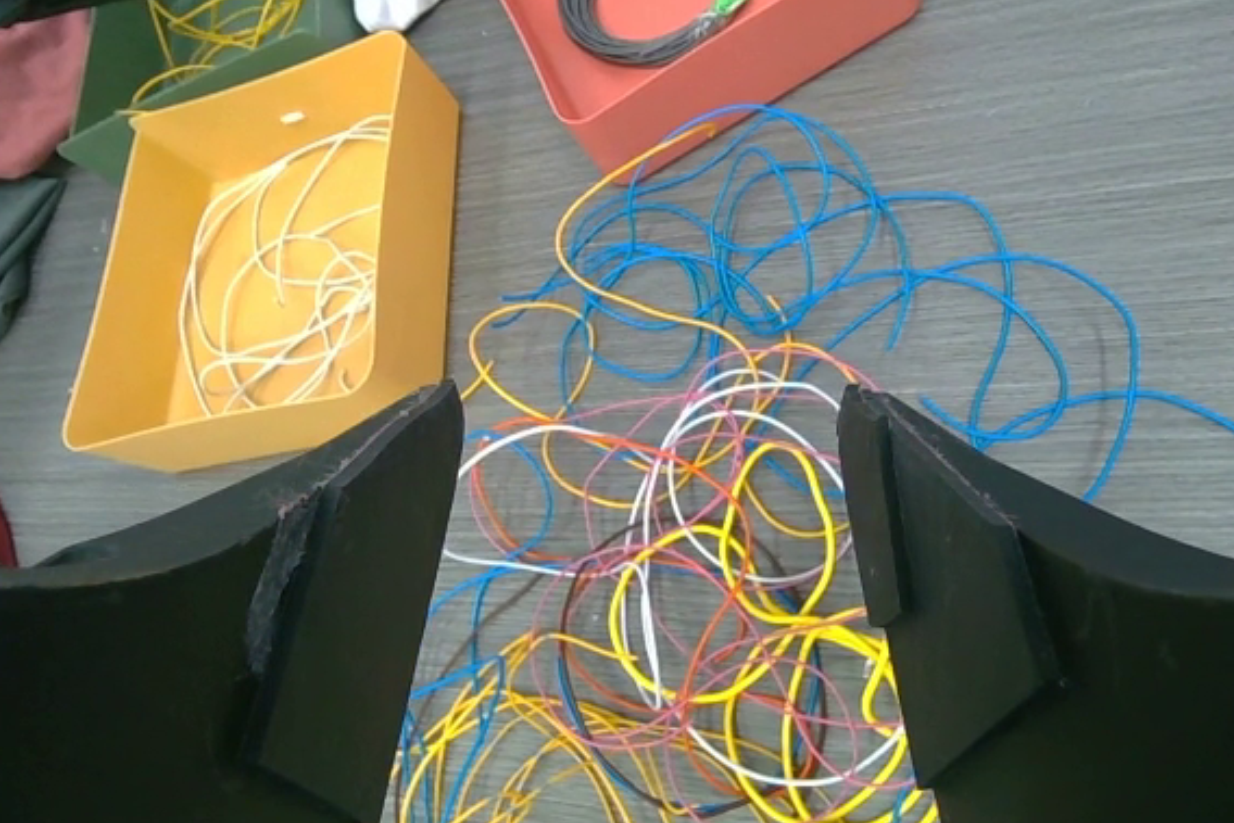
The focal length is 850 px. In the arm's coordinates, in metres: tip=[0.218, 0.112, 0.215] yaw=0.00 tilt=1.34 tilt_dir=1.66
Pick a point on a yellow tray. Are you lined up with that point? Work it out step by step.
Yellow tray: pixel (133, 404)
Spot straight below the gripper: (837, 571)
Offset right in the picture ≈ -0.363 m
Offset up in the picture ≈ 0.099 m
Picture right, in the arm's axes = (cos(yaw), sin(yaw)) = (cos(0.00), sin(0.00)) = (1.000, 0.000)
Picture up, in the arm's axes = (-sin(yaw), cos(yaw)) = (0.000, 1.000)
Move = offset right · picture right + offset up · picture up = -0.363 · (1.000, 0.000) + 0.099 · (0.000, 1.000) = (-0.363, 0.099) m
New position = tip + move = (0.218, 0.112) + (-0.363, 0.099) = (-0.145, 0.211) m
Distance to move = √((-0.363)² + 0.099²) = 0.376 m
Lined up (within 0.02 m)? 0.376 ≥ 0.02, so no
